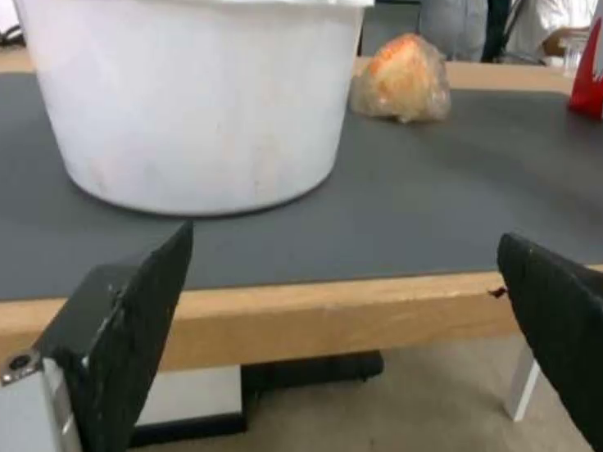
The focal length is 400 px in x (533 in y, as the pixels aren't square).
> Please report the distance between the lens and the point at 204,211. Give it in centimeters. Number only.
22.1
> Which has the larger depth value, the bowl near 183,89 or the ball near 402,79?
ball
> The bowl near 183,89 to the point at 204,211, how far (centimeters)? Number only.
5.2
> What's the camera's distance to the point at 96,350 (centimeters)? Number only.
7.8
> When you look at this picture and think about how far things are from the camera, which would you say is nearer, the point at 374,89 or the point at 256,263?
point at 256,263
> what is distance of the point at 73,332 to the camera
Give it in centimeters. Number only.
8.0
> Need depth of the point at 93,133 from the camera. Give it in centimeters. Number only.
21.2
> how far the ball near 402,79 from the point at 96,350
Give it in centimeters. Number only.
37.5
